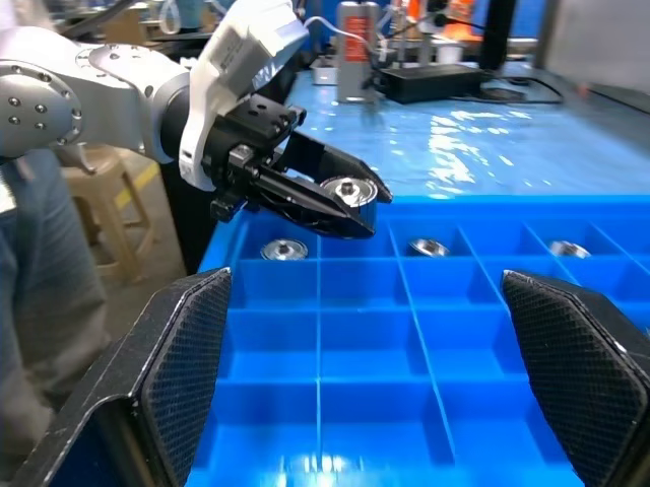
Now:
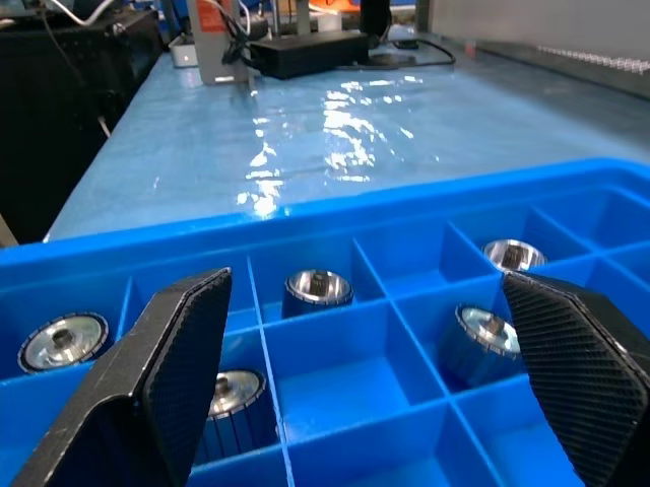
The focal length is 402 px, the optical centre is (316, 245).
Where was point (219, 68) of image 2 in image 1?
[355, 91]
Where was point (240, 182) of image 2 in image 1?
hidden
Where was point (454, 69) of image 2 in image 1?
[561, 108]
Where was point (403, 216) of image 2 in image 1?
[493, 212]
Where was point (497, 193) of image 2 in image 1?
[563, 206]
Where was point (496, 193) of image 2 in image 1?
[562, 206]
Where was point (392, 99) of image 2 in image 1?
[498, 131]
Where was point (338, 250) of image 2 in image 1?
[446, 227]
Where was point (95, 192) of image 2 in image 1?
hidden
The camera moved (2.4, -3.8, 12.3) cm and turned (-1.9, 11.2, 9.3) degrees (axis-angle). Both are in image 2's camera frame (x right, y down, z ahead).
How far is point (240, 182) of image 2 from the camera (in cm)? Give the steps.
Same point in image 1: hidden, so can't triangulate
Depth ≈ 36.6 cm
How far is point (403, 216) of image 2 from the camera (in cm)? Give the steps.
Same point in image 1: (493, 212)
Lens distortion: small
With the camera's turn undone = (493, 212) rotated by (1.9, -11.2, -9.3) degrees = (398, 181)
Shift in y = 181 − 216 = -35 px
Pixels from centre = 181 − 245 = -64 px
Depth = (focal length × move down − pixels from centre × move ahead) ÷ shift = (402 × (-3.8) − (-64) × 12.3) ÷ (-35) = (-1527.6 − (-787.2)) ÷ (-35) = -740.4 ÷ (-35) = 21.2 cm
